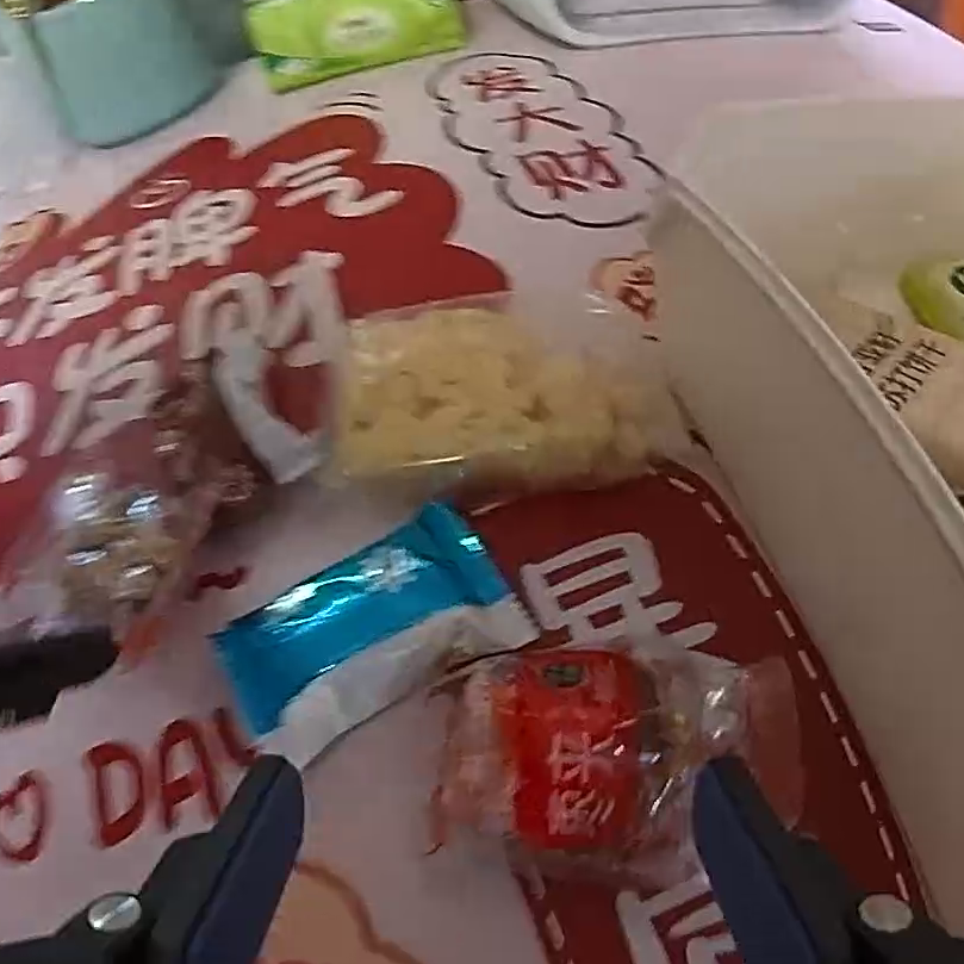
Does the width of the blue packet @ (378, 623) exceed 0.062 m? Return a boolean.
Answer:
false
In this picture, how far from the camera is the white bin @ (789, 199)? I need it in m. No need to be exact.
Answer:
0.20
what length is the blue packet @ (378, 623)
I need it in m. No need to be exact.
Answer:
0.08
